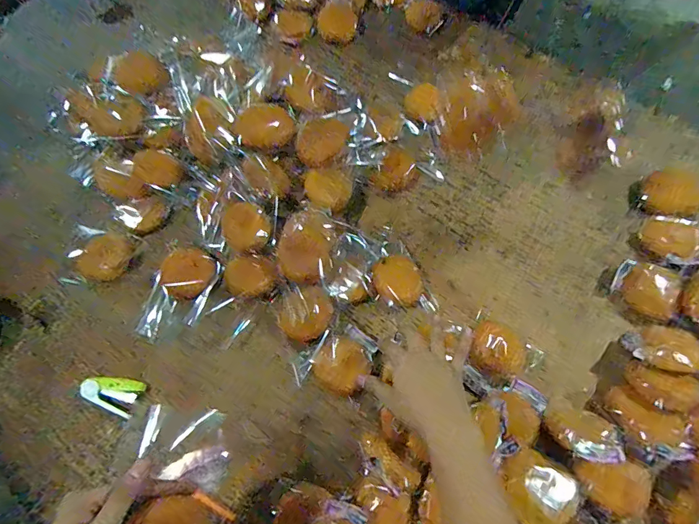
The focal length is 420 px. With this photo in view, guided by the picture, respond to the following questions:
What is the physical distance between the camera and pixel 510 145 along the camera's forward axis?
31.40 inches

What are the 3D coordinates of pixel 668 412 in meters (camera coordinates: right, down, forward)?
(0.417, 0.197, 0.544)

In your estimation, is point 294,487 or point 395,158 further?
point 395,158

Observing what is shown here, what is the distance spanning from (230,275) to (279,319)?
104 mm

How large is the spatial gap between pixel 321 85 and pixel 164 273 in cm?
42.8

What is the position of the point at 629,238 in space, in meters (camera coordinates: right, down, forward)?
(0.470, -0.040, 0.699)

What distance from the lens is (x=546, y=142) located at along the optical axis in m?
0.80

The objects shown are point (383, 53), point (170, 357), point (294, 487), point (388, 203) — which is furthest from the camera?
point (383, 53)

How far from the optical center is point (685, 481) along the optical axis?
523 mm

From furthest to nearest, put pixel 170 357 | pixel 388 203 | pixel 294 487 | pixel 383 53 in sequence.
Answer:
pixel 383 53, pixel 388 203, pixel 170 357, pixel 294 487

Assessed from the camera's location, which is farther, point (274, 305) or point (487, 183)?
point (487, 183)

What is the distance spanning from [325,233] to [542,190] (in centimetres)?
41.2

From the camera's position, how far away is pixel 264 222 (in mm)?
664

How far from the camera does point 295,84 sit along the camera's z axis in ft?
2.43

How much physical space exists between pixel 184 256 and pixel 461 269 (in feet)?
1.49

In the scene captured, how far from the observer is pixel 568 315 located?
2.137 feet

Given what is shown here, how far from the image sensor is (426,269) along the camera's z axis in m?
0.68

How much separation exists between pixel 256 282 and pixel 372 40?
60.2cm

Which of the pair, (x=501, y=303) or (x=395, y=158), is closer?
(x=501, y=303)

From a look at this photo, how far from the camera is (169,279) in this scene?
65.4 centimetres

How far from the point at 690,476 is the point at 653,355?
0.15 meters

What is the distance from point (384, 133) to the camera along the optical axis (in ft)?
2.52

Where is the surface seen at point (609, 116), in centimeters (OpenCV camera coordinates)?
(50.7, -28.4, 81.3)
